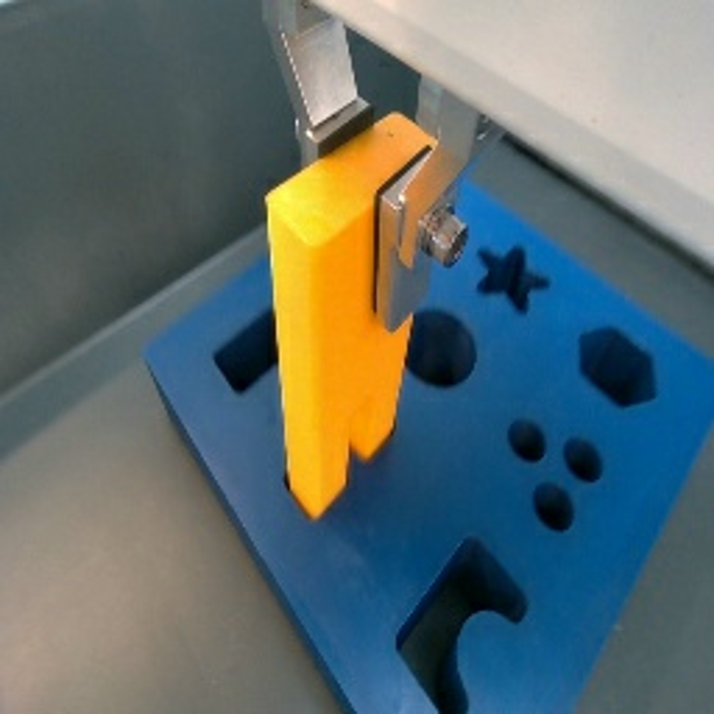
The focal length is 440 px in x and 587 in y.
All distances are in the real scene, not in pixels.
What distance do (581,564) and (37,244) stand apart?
0.327 metres

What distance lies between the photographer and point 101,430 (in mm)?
271

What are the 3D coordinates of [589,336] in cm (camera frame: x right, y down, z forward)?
(13.8, -0.9, 24.8)

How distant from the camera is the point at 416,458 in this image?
208 millimetres

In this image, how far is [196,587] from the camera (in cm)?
22.7

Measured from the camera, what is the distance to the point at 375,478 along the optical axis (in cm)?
20.3

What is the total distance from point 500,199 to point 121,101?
30.0 centimetres

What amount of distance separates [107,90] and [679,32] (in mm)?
300

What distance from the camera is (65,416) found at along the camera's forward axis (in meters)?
0.275

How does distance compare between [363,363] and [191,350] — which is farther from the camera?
[191,350]

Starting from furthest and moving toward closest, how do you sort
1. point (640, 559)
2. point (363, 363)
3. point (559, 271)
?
point (559, 271)
point (640, 559)
point (363, 363)

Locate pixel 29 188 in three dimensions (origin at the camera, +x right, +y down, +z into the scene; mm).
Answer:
(-190, -75, 256)

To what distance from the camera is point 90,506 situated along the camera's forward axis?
247 millimetres

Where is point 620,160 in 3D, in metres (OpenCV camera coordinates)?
(0.040, -0.022, 0.063)

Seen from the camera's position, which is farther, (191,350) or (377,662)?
(191,350)

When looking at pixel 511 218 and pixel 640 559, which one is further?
pixel 511 218

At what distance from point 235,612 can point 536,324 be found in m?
0.202

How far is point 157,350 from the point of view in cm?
23.8

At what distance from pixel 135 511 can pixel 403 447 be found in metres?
0.155

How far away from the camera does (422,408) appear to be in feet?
0.727

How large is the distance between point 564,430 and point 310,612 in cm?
13.9

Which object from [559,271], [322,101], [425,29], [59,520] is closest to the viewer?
[425,29]

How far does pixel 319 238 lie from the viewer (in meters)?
0.111
